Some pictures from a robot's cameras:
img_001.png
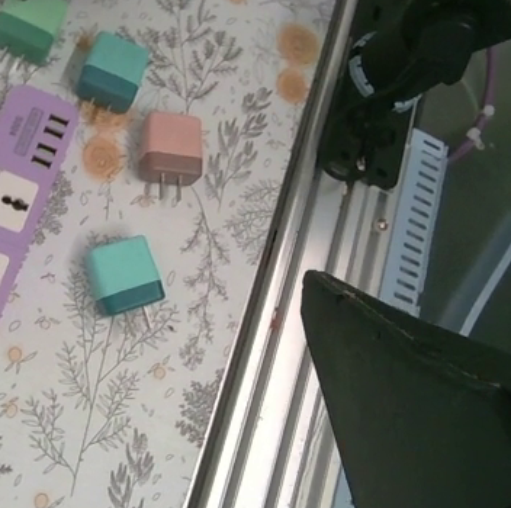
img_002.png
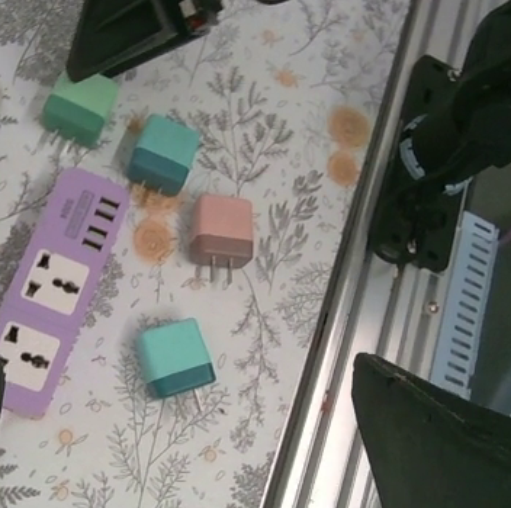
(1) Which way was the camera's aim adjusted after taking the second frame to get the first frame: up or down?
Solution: Down.
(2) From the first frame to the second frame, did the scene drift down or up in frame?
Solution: Down.
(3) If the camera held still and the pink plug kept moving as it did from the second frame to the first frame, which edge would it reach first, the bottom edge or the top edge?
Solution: The top edge.
